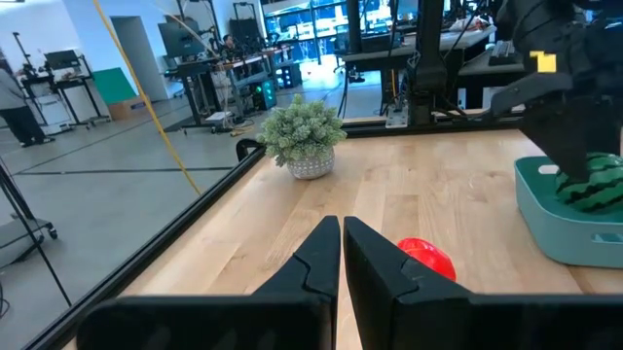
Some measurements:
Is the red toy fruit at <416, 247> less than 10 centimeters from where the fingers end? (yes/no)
No
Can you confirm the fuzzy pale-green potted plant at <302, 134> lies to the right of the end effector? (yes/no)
No
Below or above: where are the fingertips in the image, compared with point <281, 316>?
Above
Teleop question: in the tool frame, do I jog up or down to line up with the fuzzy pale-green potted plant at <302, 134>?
Down
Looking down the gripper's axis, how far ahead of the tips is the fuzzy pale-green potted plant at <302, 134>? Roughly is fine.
16 inches
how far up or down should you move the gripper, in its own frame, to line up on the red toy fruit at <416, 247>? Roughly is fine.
Down 4 inches
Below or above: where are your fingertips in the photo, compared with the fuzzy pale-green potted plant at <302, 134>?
Below
